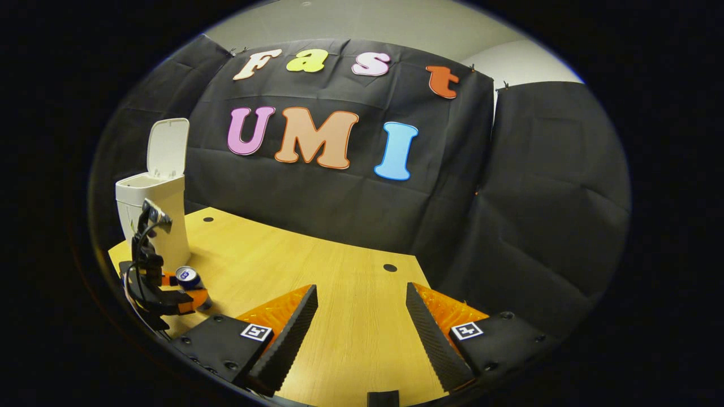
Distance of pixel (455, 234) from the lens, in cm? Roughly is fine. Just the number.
85
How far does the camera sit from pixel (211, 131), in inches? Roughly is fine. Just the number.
25
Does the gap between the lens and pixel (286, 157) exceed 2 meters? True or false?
False
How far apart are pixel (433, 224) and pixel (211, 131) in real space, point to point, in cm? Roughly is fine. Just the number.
124
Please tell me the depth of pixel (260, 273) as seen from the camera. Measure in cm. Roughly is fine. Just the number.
50
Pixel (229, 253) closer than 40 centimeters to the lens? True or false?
False
